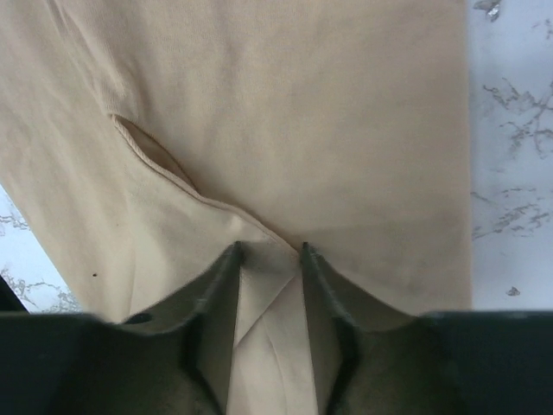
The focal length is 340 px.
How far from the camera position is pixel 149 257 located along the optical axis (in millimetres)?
168

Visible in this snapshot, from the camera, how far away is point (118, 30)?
0.412 ft

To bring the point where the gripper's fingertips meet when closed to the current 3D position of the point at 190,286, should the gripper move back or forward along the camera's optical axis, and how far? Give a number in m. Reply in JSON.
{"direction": "back", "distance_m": 0.050}

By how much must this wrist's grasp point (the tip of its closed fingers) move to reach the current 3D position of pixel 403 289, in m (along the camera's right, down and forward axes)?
(0.059, 0.015, 0.002)

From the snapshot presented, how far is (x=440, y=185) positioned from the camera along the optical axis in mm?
131

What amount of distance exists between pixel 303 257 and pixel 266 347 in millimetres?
70

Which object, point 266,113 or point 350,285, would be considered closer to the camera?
point 350,285

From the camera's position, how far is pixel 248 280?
16.2 cm

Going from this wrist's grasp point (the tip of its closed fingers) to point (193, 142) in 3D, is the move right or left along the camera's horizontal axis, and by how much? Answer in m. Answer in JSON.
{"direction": "left", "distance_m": 0.033}

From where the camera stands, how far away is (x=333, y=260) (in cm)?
15.2

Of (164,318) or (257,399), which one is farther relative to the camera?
(257,399)

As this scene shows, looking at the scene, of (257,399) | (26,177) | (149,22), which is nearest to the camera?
(149,22)

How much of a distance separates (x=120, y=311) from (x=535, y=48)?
24.0 cm

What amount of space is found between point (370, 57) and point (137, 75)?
8.8cm

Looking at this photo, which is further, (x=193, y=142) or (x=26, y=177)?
(x=26, y=177)

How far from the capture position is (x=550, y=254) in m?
0.140

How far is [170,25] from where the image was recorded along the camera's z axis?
12.5 cm

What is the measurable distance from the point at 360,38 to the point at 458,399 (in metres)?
0.114

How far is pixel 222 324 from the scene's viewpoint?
4.00 inches

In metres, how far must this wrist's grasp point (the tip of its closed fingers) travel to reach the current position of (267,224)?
0.014

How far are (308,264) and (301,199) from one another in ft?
0.095

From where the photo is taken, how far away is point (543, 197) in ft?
0.428

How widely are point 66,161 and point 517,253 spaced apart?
218mm

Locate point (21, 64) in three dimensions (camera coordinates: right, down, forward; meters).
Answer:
(-0.116, -0.066, 0.152)

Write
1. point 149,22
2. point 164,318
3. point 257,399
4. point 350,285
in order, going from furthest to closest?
point 257,399 → point 149,22 → point 350,285 → point 164,318

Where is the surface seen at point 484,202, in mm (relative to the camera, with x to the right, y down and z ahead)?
(85, -2, 136)

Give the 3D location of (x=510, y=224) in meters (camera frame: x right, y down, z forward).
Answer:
(0.097, 0.007, 0.138)
